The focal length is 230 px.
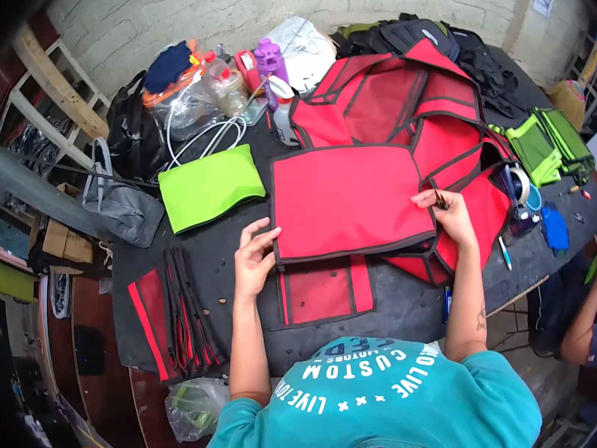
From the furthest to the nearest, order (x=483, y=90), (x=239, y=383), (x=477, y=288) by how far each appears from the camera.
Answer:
(x=483, y=90) > (x=239, y=383) > (x=477, y=288)

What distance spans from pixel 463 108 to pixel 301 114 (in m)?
0.368

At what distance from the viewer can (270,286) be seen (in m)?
0.468

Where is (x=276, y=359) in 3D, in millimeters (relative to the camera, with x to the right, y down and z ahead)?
(-49, 280, 415)

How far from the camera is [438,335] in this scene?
0.383m

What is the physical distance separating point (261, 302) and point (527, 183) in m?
0.659

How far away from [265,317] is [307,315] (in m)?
0.084

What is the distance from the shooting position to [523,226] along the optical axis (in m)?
0.326

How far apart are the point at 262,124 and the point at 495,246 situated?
0.722 meters

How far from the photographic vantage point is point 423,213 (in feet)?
1.171

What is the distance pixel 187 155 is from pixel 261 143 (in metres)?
0.251

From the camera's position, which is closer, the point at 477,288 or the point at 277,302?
the point at 477,288

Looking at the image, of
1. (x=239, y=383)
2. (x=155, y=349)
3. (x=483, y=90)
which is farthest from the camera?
(x=483, y=90)

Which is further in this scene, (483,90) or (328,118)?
(483,90)

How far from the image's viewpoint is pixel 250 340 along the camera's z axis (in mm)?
362

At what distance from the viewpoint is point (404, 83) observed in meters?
0.425

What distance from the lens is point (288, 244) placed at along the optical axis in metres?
0.382

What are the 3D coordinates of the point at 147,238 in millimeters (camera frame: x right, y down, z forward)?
(-417, 39, 535)

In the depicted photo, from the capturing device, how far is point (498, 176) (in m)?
0.384

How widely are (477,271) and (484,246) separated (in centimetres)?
16.6

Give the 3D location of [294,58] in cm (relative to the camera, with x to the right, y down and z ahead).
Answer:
(-2.3, -53.8, 60.8)

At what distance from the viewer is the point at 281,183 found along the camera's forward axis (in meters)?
0.396

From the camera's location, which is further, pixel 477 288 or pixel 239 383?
pixel 239 383
